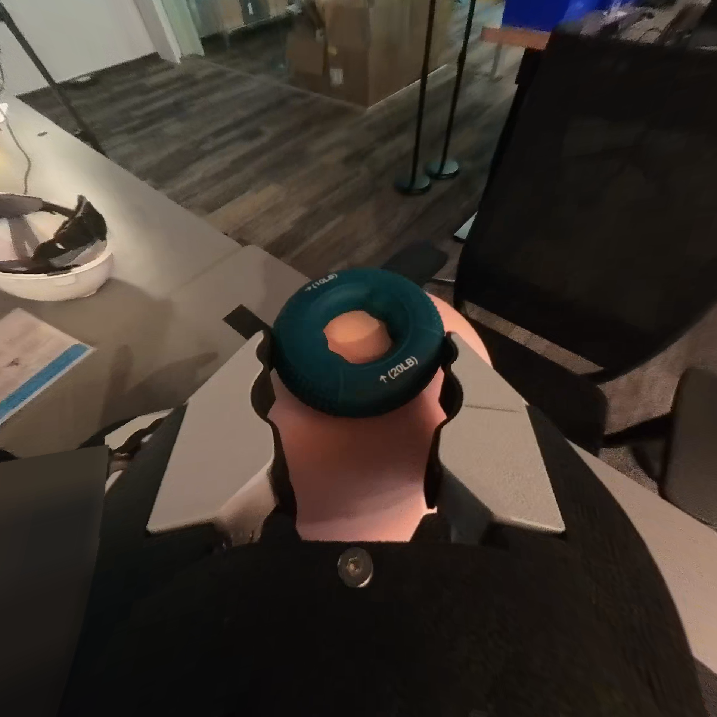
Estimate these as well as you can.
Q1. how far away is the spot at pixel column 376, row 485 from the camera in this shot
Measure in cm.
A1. 12 centimeters

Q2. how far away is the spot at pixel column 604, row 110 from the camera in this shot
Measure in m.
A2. 0.49 meters

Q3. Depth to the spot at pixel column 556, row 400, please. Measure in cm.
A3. 69 centimeters

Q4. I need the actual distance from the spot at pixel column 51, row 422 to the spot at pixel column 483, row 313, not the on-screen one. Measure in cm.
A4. 147 centimeters

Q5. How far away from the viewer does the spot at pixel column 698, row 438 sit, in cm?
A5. 42 centimeters

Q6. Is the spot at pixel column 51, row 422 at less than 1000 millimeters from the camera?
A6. yes

